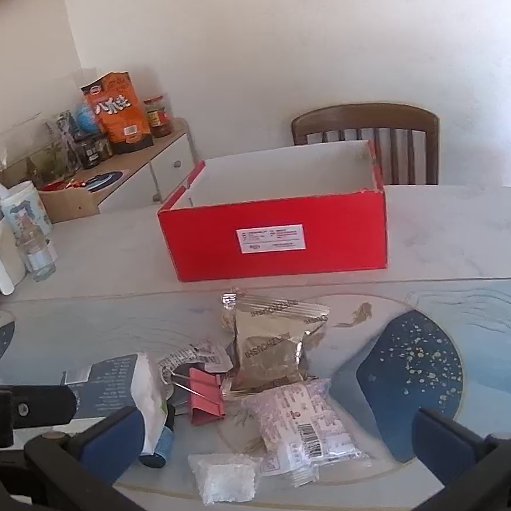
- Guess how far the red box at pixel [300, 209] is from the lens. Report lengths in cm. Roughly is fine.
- Roughly 48 centimeters.
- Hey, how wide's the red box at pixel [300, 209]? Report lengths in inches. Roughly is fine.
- Roughly 11 inches.
